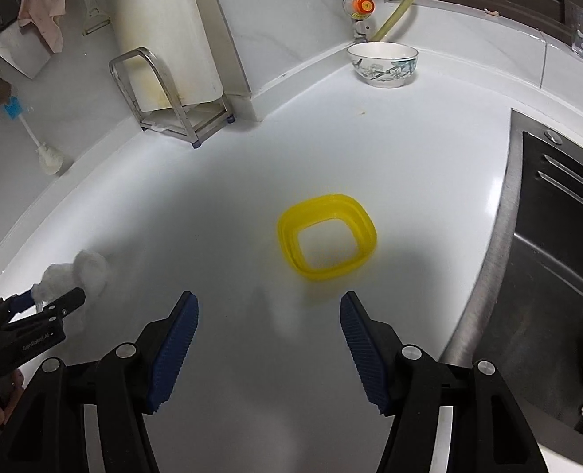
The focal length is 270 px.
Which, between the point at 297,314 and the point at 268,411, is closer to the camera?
the point at 268,411

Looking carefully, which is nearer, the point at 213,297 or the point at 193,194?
the point at 213,297

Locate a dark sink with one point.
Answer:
(569, 252)

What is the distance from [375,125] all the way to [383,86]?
0.12 meters

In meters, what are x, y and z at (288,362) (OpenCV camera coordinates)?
(-0.001, 0.084, 0.170)

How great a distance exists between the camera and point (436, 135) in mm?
283

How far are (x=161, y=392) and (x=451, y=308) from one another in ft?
0.61

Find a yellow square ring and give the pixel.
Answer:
(327, 241)

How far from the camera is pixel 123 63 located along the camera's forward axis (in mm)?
341

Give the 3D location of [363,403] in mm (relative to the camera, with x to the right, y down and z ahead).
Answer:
(47, 104, 144)

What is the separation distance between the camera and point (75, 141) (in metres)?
0.37

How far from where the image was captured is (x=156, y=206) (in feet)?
0.98

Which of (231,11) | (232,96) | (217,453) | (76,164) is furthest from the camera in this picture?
(76,164)

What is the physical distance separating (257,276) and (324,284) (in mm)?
54

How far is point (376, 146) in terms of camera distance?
287mm

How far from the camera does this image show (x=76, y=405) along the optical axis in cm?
5.0

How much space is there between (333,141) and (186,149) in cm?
21.3

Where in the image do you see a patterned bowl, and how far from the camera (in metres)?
(383, 63), 0.323 metres

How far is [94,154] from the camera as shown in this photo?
1.346 feet

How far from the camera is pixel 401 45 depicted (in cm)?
35.7
